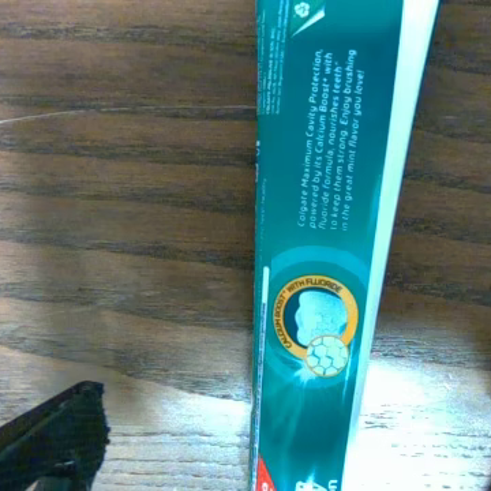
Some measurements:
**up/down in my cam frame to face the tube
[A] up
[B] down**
A

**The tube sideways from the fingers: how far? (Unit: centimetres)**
right by 0.8 centimetres

